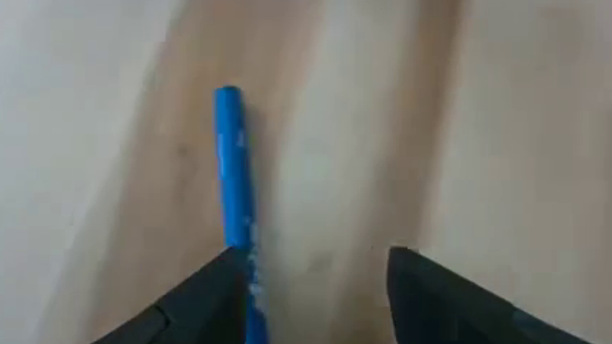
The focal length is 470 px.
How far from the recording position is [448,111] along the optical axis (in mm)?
139

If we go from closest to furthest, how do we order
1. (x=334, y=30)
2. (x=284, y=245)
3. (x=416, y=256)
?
(x=416, y=256), (x=284, y=245), (x=334, y=30)

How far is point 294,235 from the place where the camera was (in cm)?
12.2

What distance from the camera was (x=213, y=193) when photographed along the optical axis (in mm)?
123

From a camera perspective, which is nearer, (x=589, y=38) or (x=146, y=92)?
(x=146, y=92)

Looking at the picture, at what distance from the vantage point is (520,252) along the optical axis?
0.13 metres

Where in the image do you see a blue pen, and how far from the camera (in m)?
(235, 216), 0.120 m

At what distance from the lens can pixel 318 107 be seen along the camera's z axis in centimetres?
13.5

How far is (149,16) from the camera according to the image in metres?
0.14

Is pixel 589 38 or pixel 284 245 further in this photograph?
pixel 589 38

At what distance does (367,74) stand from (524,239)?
0.06 meters

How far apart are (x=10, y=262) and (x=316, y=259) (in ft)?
0.25

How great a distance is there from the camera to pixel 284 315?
11.5 centimetres

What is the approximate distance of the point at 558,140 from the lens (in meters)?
0.14

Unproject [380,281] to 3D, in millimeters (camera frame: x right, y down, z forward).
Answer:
(19, 28, 121)

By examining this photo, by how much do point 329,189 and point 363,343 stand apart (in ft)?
0.13

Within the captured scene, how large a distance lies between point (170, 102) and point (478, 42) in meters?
0.10

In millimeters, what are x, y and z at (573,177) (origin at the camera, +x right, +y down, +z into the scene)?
(76, 2, 137)
